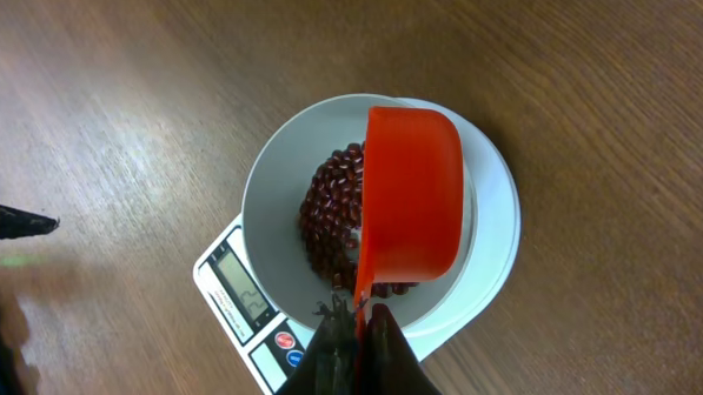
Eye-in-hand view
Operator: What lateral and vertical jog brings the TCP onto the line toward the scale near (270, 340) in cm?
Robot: left: 6.6 and down: 13.5
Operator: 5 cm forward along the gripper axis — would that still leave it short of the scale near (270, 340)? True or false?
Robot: true
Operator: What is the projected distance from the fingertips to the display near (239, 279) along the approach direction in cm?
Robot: 14.7
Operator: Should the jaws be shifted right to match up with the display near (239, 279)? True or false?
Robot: false
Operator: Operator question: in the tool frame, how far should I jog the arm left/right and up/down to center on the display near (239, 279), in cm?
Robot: left: 9.1 and down: 10.5
